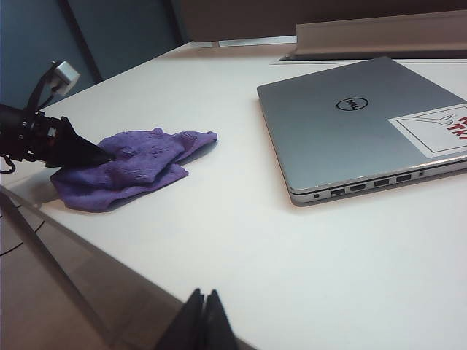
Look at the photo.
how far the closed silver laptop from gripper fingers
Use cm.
Approximately 36.2 cm
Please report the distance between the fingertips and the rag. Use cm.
Approximately 34.2 cm
